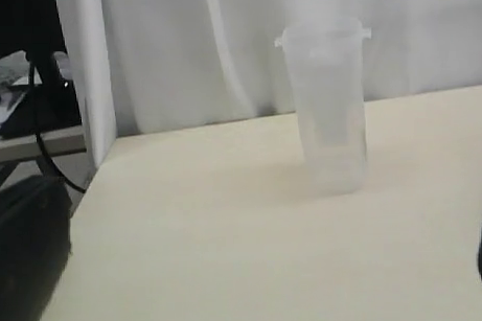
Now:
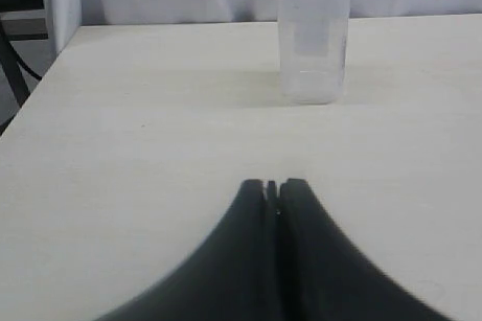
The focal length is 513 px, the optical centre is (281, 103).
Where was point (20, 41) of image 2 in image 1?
[60, 156]
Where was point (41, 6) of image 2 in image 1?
[78, 124]
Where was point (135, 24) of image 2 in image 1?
[166, 130]
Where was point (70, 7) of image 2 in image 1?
[106, 124]
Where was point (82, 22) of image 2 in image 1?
[117, 135]
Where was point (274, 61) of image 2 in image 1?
[299, 153]
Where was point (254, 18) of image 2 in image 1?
[276, 111]
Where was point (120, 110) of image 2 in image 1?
[160, 219]
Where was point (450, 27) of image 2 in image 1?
[463, 100]
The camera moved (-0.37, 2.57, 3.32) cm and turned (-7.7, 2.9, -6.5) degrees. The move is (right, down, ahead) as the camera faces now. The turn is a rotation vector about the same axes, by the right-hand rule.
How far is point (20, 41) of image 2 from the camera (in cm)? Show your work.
In image 1: (60, 156)
Lens distortion: small
Corrected for the turn = (60, 156) rotated by (7.7, -2.9, 6.5) degrees = (28, 60)
Shift in y = 60 - 41 = 19 px
Pixels from centre = 60 - 103 = -43 px
Depth = (focal length × move down - pixels from centre × move ahead) / shift = (513 × 2.57 - (-43) × 3.32) / 19 = (1318.41 - (-142.76)) / 19 = 1461.17 / 19 = 76.9 cm
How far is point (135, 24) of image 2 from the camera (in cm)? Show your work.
In image 1: (166, 130)
Lens distortion: small
Corrected for the turn = (166, 130) rotated by (7.7, -2.9, 6.5) degrees = (140, 46)
Shift in y = 46 - 24 = 22 px
Pixels from centre = 46 - 103 = -57 px
Depth = (focal length × move down - pixels from centre × move ahead) / shift = (513 × 2.57 - (-57) × 3.32) / 22 = (1318.41 - (-189.24)) / 22 = 1507.65 / 22 = 68.5 cm
